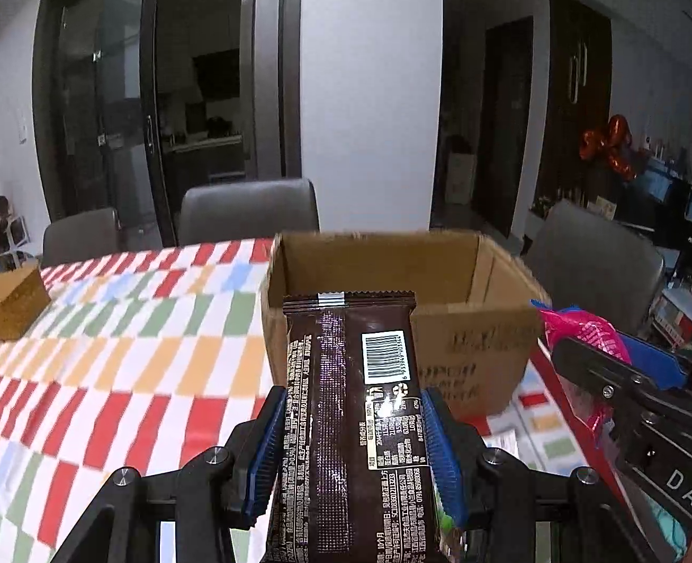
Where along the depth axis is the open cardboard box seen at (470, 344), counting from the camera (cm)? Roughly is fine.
24 centimeters
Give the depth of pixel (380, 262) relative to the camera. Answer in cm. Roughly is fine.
36 centimeters
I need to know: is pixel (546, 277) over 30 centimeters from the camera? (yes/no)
Yes
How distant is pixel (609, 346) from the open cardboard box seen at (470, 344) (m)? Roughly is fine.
0.12 meters
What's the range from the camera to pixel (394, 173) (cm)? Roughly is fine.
139 centimeters
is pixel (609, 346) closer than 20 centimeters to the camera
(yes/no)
Yes
